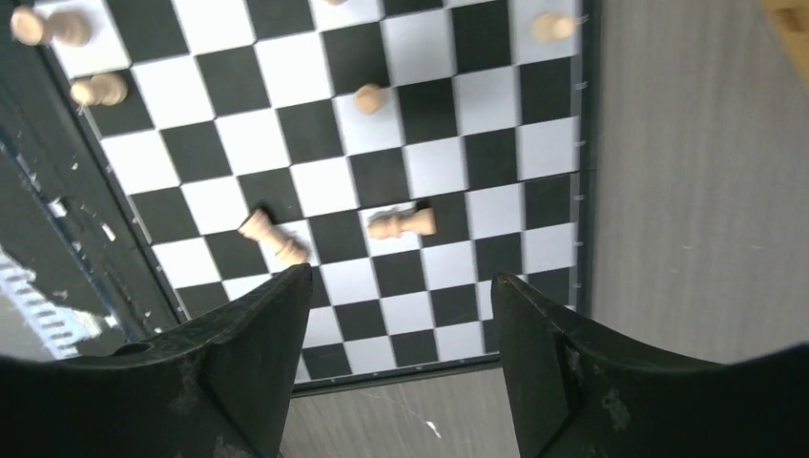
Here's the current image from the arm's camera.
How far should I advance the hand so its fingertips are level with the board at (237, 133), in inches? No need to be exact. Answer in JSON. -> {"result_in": 5}
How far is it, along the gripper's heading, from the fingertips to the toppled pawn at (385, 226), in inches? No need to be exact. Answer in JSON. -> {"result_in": 4}
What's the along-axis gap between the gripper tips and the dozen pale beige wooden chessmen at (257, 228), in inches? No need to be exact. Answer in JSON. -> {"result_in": 3}
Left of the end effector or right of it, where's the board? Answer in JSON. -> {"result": "left"}
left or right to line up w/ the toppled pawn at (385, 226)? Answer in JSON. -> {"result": "left"}
